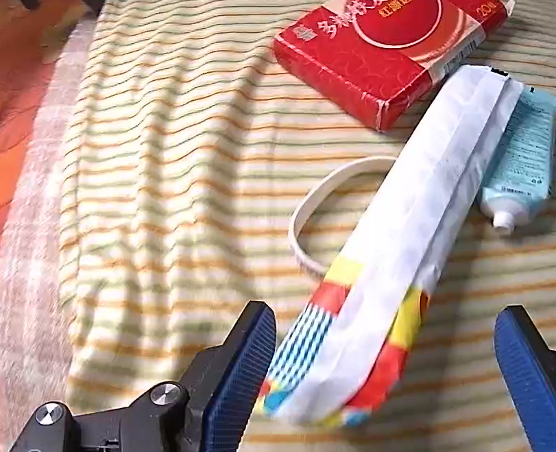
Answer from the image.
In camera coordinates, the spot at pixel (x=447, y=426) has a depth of 0.136 m.
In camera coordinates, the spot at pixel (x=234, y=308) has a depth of 0.159 m.
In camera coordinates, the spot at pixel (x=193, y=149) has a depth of 0.190 m.
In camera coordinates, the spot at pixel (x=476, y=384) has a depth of 0.141 m.
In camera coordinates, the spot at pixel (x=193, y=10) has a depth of 0.240 m.
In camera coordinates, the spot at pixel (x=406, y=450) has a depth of 0.135 m.
